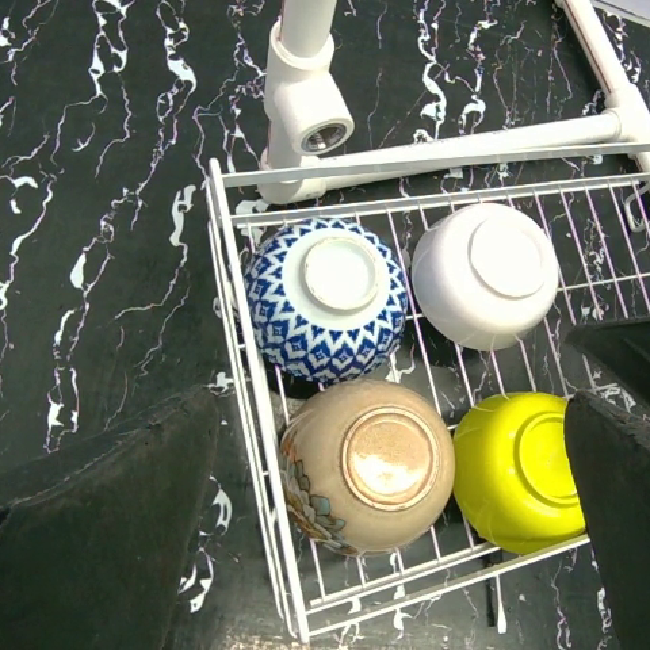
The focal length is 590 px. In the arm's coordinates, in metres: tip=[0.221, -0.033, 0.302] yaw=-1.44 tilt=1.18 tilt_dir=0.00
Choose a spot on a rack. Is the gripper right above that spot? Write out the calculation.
Rack: pixel (446, 561)
Where the gripper would land: (286, 456)
Gap right in the picture ~ 0.129 m
Gap up in the picture ~ -0.066 m
Picture right, in the arm's axes = (cos(yaw), sin(yaw)) = (cos(-1.44), sin(-1.44)) = (0.130, -0.991)
Picture up, in the arm's axes = (-sin(yaw), cos(yaw)) = (0.991, 0.130)
Move = gap right * picture right + gap up * picture up = 0.129 * (0.130, -0.991) + (-0.066) * (0.991, 0.130) = (-0.049, -0.136) m
Target = tip + move = (0.221, -0.033) + (-0.049, -0.136) = (0.172, -0.169) m
Distance to move = sqrt((-0.049)**2 + (-0.136)**2) = 0.145 m
Lined up (within 0.02 m)? 0.145 >= 0.02, so no
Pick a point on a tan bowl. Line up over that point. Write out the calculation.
Tan bowl: pixel (367, 440)
Where the gripper would land: (286, 456)
Gap right in the picture ~ 0.042 m
Gap up in the picture ~ 0.009 m
Picture right, in the arm's axes = (cos(yaw), sin(yaw)) = (cos(-1.44), sin(-1.44)) = (0.130, -0.991)
Picture up, in the arm's axes = (-sin(yaw), cos(yaw)) = (0.991, 0.130)
Move = gap right * picture right + gap up * picture up = 0.042 * (0.130, -0.991) + 0.009 * (0.991, 0.130) = (0.014, -0.040) m
Target = tip + move = (0.221, -0.033) + (0.014, -0.040) = (0.235, -0.073) m
Distance to move = sqrt(0.014**2 + (-0.040)**2) = 0.042 m
Lined up to begin with (within 0.02 m)? 0.042 >= 0.02, so no
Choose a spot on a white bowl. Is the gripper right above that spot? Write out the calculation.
White bowl: pixel (482, 270)
Where the gripper would land: (286, 456)
Gap right in the picture ~ 0.121 m
Gap up in the picture ~ 0.124 m
Picture right, in the arm's axes = (cos(yaw), sin(yaw)) = (cos(-1.44), sin(-1.44)) = (0.130, -0.991)
Picture up, in the arm's axes = (-sin(yaw), cos(yaw)) = (0.991, 0.130)
Move = gap right * picture right + gap up * picture up = 0.121 * (0.130, -0.991) + 0.124 * (0.991, 0.130) = (0.139, -0.104) m
Target = tip + move = (0.221, -0.033) + (0.139, -0.104) = (0.360, -0.137) m
Distance to move = sqrt(0.139**2 + (-0.104)**2) = 0.174 m
Lined up (within 0.02 m)? 0.174 >= 0.02, so no
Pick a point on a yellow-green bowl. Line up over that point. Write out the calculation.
Yellow-green bowl: pixel (515, 488)
Where the gripper would land: (286, 456)
Gap right in the picture ~ 0.141 m
Gap up in the picture ~ -0.017 m
Picture right, in the arm's axes = (cos(yaw), sin(yaw)) = (cos(-1.44), sin(-1.44)) = (0.130, -0.991)
Picture up, in the arm's axes = (-sin(yaw), cos(yaw)) = (0.991, 0.130)
Move = gap right * picture right + gap up * picture up = 0.141 * (0.130, -0.991) + (-0.017) * (0.991, 0.130) = (0.001, -0.142) m
Target = tip + move = (0.221, -0.033) + (0.001, -0.142) = (0.222, -0.175) m
Distance to move = sqrt(0.001**2 + (-0.142)**2) = 0.142 m
Lined up to begin with (within 0.02 m)? 0.142 >= 0.02, so no
